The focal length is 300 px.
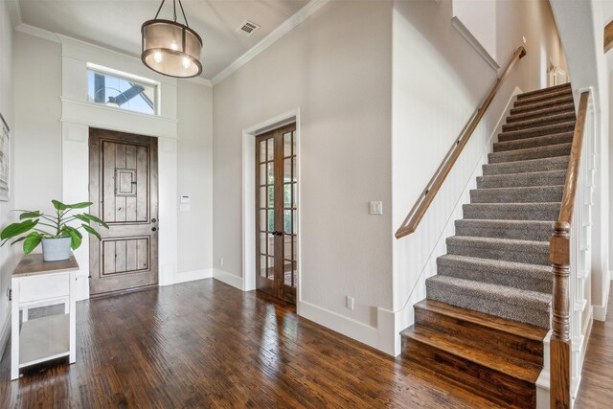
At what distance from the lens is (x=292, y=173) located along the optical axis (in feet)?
12.3

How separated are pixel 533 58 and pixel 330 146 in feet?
19.6

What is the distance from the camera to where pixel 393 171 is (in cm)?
250

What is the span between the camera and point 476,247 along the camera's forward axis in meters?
2.99

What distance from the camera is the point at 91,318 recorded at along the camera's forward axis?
3309 millimetres

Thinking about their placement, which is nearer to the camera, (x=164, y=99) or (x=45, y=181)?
(x=45, y=181)

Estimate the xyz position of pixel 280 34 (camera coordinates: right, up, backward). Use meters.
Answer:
(-0.32, 2.10, -3.68)

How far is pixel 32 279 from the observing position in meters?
2.19

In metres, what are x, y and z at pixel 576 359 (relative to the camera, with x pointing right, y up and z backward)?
(1.67, -0.96, -1.85)

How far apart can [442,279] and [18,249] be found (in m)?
4.80

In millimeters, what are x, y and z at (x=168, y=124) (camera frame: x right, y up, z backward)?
(-2173, 1248, -4688)

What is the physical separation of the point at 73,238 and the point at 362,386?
2.65m

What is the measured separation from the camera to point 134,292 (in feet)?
14.0

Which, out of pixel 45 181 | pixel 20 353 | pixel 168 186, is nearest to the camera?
pixel 20 353

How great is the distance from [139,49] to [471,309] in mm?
5079

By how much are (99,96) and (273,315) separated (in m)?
3.87

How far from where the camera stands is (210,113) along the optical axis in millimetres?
5188

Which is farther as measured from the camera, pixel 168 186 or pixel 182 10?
pixel 168 186

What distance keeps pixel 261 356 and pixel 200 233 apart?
119 inches

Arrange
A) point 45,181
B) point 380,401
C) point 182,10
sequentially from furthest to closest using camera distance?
point 45,181 → point 182,10 → point 380,401

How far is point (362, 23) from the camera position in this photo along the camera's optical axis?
2.73 metres

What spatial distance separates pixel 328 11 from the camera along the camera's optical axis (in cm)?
308

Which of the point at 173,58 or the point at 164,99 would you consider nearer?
the point at 173,58
